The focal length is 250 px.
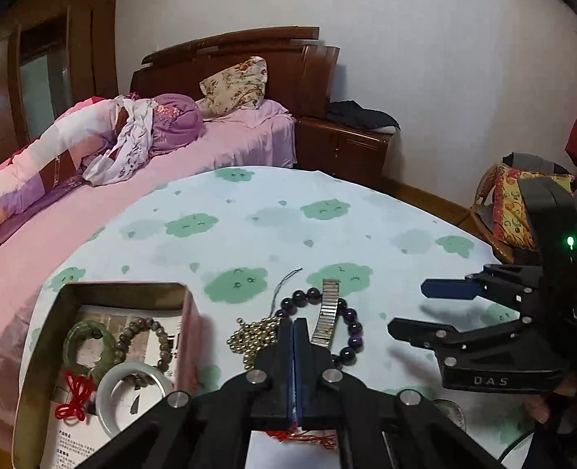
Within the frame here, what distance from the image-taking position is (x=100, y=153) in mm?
785

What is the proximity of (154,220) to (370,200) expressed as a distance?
319 millimetres

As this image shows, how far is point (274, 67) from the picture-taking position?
1.331 metres

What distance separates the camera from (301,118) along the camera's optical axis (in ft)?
4.569

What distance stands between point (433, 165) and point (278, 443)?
175.1cm

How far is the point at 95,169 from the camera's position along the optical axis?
0.738 m

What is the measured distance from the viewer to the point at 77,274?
0.767 ft

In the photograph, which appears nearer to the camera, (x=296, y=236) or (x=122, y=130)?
(x=296, y=236)

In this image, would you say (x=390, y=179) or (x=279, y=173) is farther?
(x=390, y=179)

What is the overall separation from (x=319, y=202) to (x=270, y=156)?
3.061ft

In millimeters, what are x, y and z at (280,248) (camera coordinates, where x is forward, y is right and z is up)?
(291, -9, -16)

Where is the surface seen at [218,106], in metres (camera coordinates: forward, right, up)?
(1.309, -0.408, 0.761)

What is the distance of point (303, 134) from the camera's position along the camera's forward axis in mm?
1370

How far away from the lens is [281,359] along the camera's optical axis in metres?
0.086

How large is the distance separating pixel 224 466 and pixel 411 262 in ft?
0.951

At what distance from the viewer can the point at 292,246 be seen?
29.3cm

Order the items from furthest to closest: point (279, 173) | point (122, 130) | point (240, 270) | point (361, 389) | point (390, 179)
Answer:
1. point (390, 179)
2. point (122, 130)
3. point (279, 173)
4. point (240, 270)
5. point (361, 389)

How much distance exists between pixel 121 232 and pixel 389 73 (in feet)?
5.356

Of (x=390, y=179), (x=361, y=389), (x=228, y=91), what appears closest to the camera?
(x=361, y=389)

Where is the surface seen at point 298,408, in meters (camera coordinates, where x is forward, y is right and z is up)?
(0.063, 0.003, -0.053)

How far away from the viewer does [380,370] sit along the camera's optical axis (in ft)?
0.587

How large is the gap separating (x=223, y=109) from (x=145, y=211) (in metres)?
1.215

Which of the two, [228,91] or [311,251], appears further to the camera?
[228,91]
